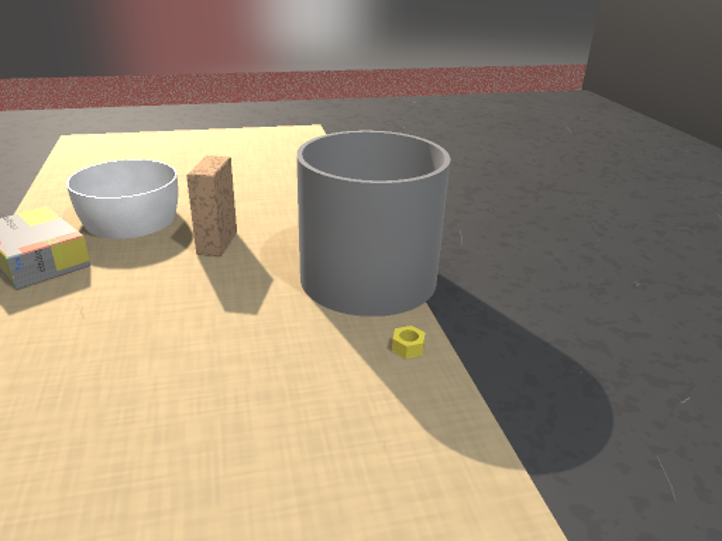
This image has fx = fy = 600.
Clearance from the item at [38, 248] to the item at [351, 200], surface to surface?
5.3 inches

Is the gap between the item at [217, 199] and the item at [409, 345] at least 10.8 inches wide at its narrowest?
no

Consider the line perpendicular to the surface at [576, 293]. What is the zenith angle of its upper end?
0°

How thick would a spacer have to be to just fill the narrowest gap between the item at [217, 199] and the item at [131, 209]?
1.2 inches

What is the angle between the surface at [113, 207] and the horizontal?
87°

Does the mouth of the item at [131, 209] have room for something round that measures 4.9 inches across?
no

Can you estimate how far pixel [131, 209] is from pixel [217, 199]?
2.6 inches

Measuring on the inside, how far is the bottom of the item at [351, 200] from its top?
3.1 inches

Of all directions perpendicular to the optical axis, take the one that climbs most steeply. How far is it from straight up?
30°

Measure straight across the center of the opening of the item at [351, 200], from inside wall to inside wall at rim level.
3.2 inches

